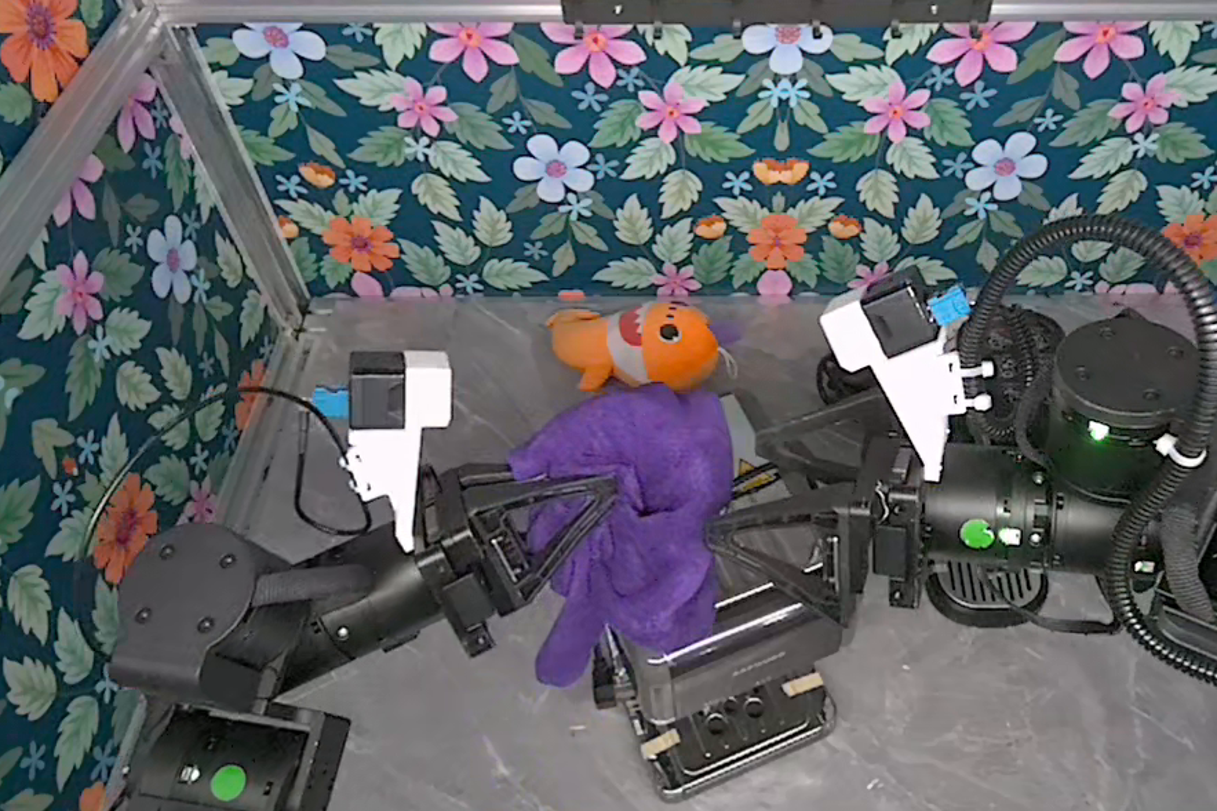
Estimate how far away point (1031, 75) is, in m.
1.033
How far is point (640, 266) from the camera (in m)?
1.224
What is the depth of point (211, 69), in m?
1.021
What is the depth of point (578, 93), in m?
1.048
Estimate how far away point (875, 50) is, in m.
1.009
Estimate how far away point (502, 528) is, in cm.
49.9
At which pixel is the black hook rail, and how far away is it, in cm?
(907, 7), 93.3 cm
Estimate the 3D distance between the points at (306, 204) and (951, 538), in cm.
94.1
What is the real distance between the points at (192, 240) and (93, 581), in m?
0.368
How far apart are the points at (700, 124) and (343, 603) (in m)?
0.729
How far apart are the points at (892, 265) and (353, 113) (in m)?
0.631
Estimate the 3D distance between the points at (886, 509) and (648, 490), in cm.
13.5
